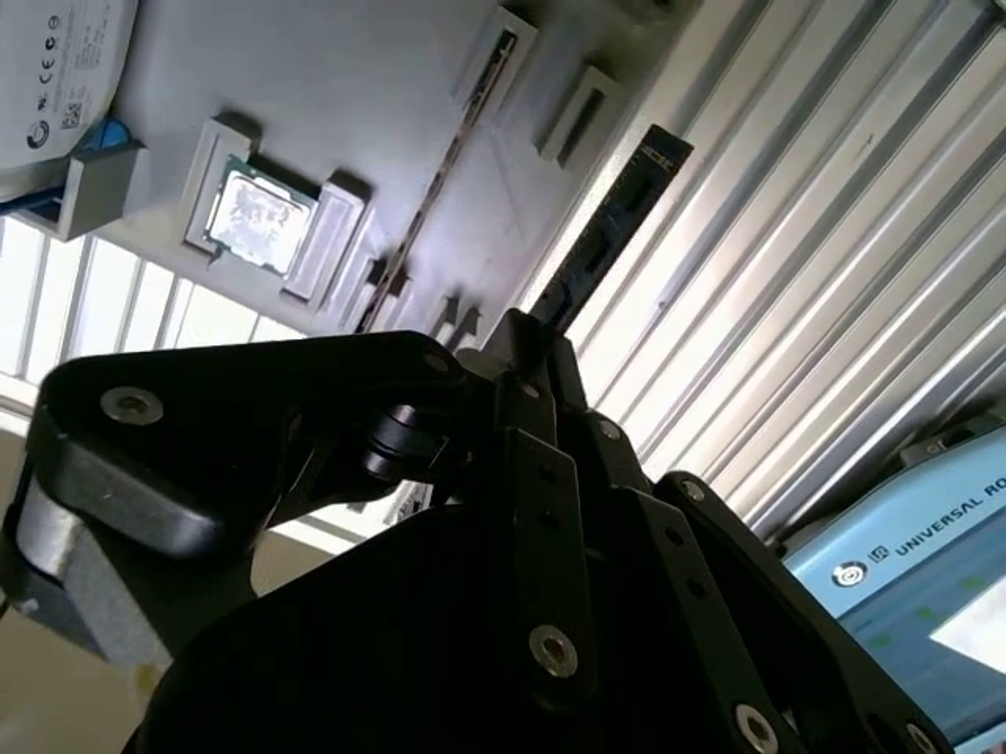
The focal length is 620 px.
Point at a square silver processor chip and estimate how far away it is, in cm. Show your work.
Location: (260, 219)
Opposite edges: (216, 199), (304, 236)
Span in pixels = √((304 − 216)² + (236 − 199)²) = 95 px
True span ≈ 3.6 cm
Distance = focal length × true span ÷ span in pixels = 620 × 3.6 ÷ 95 = 23.5 cm
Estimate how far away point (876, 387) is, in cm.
30.4
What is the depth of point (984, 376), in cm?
30.1
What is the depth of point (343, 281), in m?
0.270
